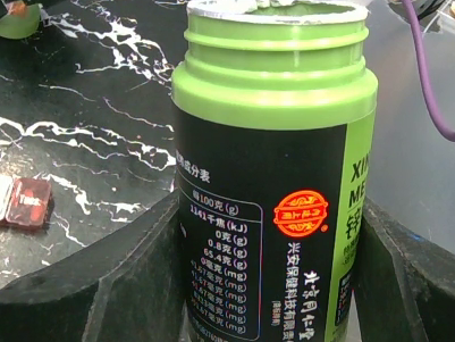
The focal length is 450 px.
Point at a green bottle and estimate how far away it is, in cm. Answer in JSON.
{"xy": [275, 88], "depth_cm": 8.7}
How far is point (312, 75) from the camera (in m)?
0.087
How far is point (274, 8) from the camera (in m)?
0.115
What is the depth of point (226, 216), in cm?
9.8
